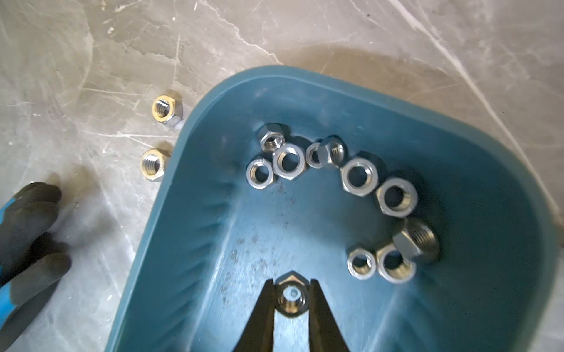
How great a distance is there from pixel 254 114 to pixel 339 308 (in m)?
0.146

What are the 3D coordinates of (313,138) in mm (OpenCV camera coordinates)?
(21, -27, 151)

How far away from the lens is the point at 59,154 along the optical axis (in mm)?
206

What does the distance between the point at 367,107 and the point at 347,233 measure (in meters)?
0.091

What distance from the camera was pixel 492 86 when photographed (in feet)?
0.458

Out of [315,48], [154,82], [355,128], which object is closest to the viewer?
[355,128]

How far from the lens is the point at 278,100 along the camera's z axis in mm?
116

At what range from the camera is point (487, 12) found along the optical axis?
142 millimetres

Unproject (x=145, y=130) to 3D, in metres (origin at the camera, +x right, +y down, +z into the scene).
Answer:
(-0.134, -0.041, 0.189)

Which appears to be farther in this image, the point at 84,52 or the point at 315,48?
the point at 84,52

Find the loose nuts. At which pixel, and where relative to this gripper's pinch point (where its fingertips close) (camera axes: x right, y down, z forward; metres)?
(360, 176), offset (0.054, -0.051, 0.049)

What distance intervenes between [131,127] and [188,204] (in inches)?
4.81

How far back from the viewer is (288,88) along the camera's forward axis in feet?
0.337

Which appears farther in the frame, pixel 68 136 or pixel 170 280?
pixel 68 136

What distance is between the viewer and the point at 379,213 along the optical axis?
0.146 metres

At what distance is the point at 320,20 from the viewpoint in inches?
6.39

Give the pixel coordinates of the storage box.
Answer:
(458, 158)

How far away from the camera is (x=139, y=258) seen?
0.113 metres

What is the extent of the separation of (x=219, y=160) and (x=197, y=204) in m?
0.032

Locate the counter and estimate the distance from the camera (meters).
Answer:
(92, 61), 0.202 meters
